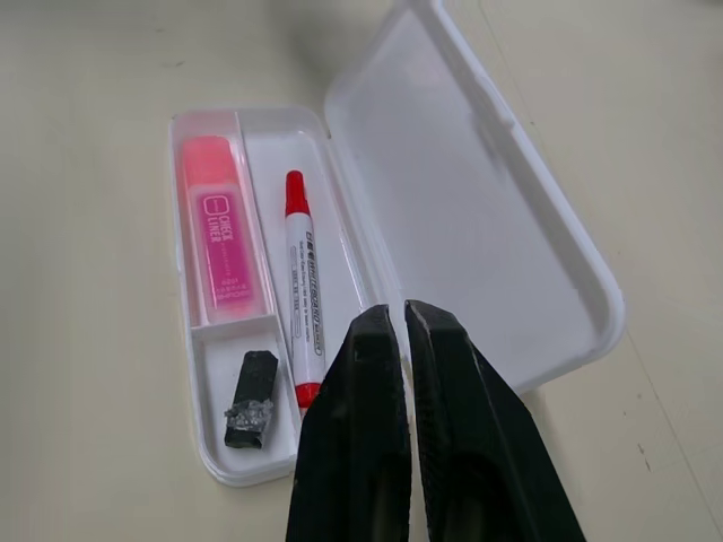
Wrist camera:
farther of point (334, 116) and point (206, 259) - Point (334, 116).
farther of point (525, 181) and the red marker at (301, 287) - The red marker at (301, 287).
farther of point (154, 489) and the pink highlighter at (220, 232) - The pink highlighter at (220, 232).
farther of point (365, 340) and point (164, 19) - Point (164, 19).
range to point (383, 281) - 21.8 cm.
